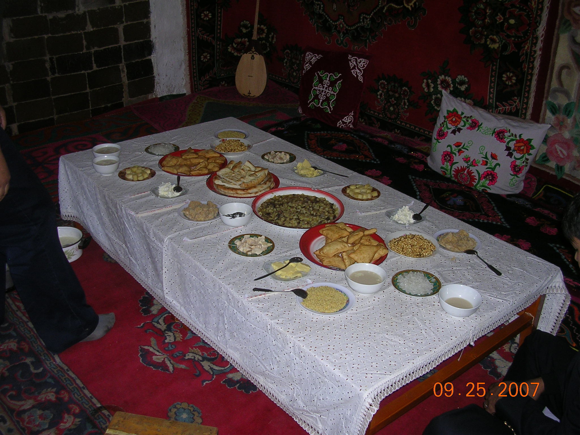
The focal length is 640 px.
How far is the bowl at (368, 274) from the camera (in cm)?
193.7
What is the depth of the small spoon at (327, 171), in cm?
280.2
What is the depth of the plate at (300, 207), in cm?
245.6
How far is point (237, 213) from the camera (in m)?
2.360
